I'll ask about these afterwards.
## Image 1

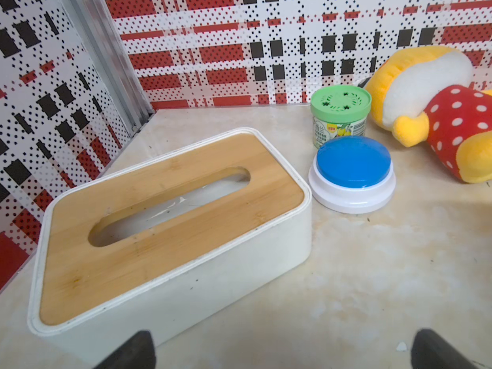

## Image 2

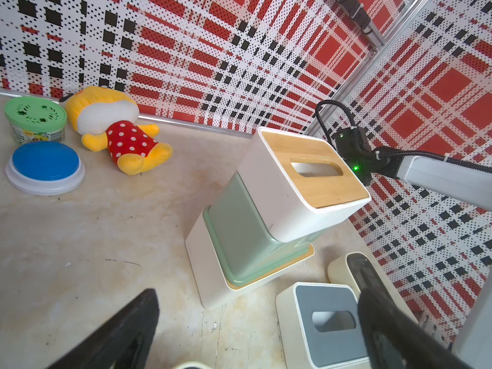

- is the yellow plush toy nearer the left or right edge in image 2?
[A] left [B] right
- A
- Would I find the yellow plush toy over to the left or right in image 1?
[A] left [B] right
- B
